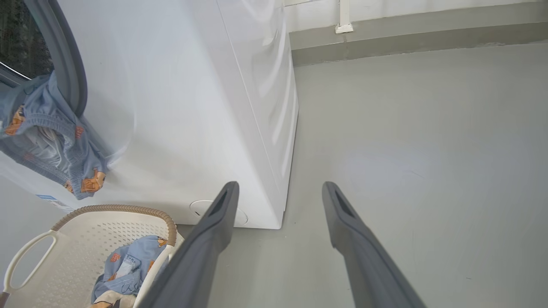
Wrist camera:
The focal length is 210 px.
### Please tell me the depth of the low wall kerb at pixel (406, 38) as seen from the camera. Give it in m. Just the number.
0.738

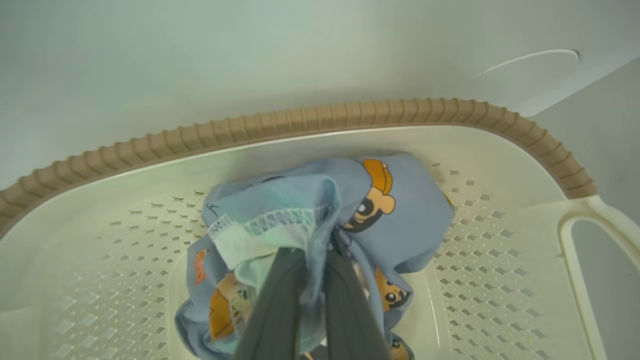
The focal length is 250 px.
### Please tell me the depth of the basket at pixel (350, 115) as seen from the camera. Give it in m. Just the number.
0.113

